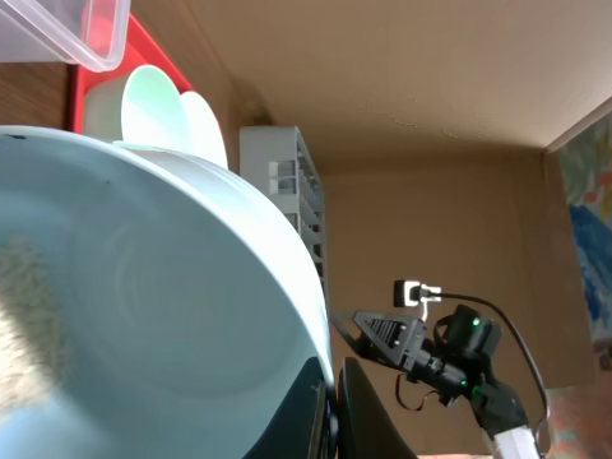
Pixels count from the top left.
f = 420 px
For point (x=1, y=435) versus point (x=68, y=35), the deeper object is point (x=68, y=35).
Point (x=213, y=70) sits 628 mm from the camera.
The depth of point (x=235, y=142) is 709 mm.
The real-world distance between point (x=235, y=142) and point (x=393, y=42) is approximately 301 mm.
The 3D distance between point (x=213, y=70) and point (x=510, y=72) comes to 513 mm.
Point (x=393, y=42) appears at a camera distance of 632 mm.
